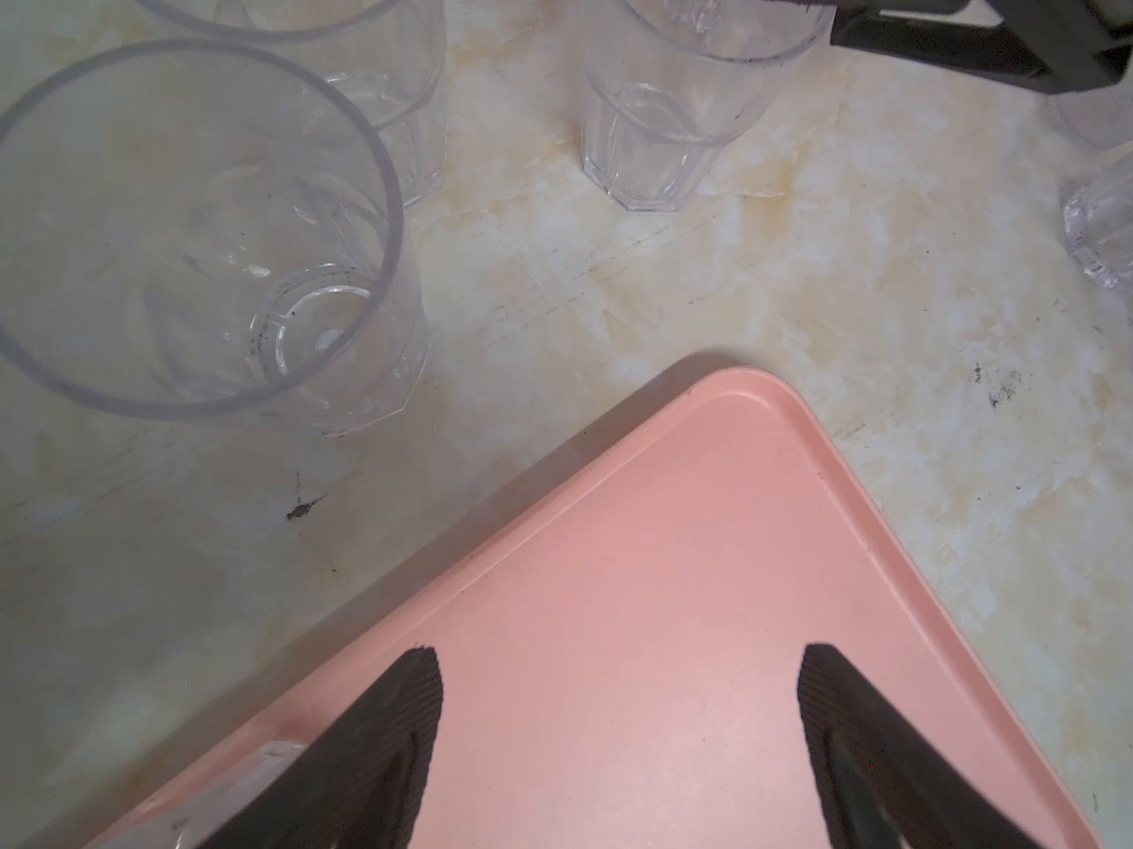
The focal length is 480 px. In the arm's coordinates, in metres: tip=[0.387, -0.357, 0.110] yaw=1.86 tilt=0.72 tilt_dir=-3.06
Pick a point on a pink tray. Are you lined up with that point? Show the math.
Pink tray: at (619, 631)
Spot straight below the gripper: (568, 607)
Offset right in the image ~ 0.020 m
Offset up in the image ~ -0.009 m
Image right, in the arm's axes = (cos(yaw), sin(yaw)) = (cos(1.86), sin(1.86)) = (-0.285, 0.958)
Image up, in the arm's axes = (-sin(yaw), cos(yaw)) = (-0.958, -0.285)
Move = offset right * image right + offset up * image up = 0.020 * (-0.285, 0.958) + (-0.009) * (-0.958, -0.285) = (0.003, 0.022) m
Target = tip + move = (0.387, -0.357) + (0.003, 0.022) = (0.390, -0.335) m
Distance to move = sqrt(0.003**2 + 0.022**2) = 0.022 m
Lined up (within 0.02 m)? 0.022 >= 0.02, so no
